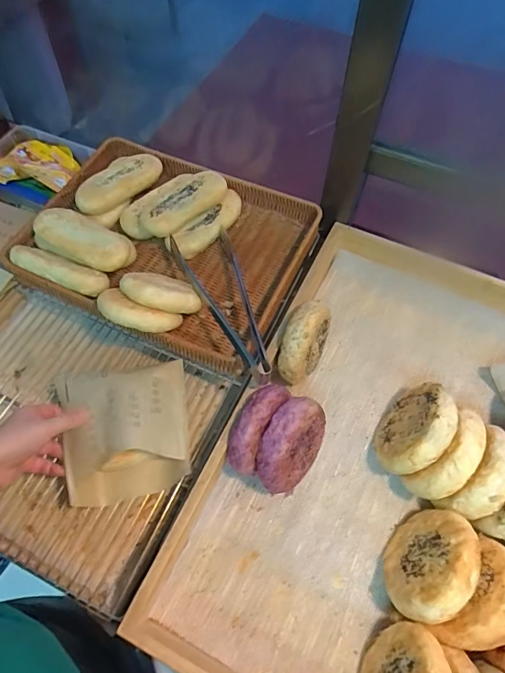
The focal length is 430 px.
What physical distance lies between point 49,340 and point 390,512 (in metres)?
0.54

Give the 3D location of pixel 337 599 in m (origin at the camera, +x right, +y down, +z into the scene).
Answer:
(0.098, 0.305, 0.499)

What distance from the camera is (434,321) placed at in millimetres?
677

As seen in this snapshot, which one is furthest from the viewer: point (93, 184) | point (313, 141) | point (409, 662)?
point (313, 141)

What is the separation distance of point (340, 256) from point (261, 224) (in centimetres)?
14.1

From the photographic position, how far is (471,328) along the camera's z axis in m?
0.67

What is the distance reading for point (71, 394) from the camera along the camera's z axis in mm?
553

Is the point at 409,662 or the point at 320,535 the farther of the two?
the point at 320,535

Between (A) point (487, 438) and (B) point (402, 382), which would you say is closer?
(A) point (487, 438)

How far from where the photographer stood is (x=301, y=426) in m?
0.50

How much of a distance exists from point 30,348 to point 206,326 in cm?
27.6

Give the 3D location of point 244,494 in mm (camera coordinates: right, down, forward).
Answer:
(-10, 205, 557)

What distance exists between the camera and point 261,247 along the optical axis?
0.70 metres

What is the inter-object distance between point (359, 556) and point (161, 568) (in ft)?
0.78

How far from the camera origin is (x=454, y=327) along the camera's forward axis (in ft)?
2.21

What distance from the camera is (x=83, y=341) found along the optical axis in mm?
651

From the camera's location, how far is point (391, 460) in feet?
1.70

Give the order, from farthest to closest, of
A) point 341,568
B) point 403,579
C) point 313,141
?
point 313,141, point 341,568, point 403,579

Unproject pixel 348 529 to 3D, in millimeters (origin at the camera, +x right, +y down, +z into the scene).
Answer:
(119, 241, 537)

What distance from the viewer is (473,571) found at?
16.52 inches

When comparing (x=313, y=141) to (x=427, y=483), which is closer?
(x=427, y=483)

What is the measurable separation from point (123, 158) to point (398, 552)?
0.72 metres

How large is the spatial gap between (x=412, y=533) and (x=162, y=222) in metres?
0.53
